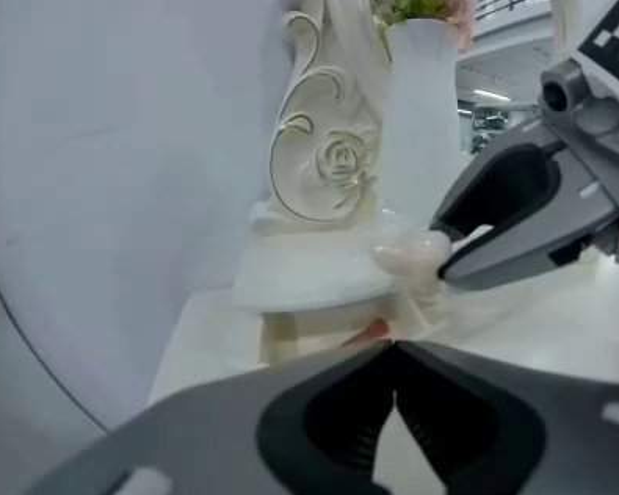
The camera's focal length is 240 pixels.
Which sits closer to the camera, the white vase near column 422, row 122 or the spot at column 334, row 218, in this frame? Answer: The white vase near column 422, row 122 is nearer the lens.
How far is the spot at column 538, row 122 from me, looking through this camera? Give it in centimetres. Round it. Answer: The camera is 9 cm from the spot at column 538, row 122.
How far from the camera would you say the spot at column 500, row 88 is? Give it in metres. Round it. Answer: About 2.36 m.
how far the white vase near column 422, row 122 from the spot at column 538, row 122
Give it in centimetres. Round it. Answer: Around 10 cm, point to point.
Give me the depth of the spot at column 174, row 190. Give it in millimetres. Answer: The camera is 330 mm from the spot at column 174, row 190.
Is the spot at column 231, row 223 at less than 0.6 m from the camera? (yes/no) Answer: yes
